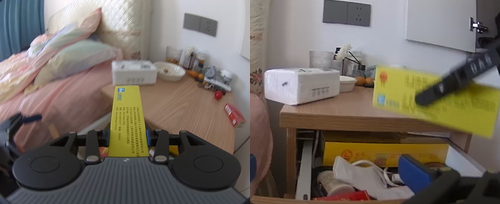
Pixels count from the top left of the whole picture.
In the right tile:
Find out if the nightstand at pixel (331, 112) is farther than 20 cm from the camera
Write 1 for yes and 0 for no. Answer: 1
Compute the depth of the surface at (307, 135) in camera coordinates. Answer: 38.4 cm
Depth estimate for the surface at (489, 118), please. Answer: 20.6 cm
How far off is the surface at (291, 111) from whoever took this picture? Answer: 31.9 cm
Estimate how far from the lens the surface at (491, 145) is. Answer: 75.5 cm
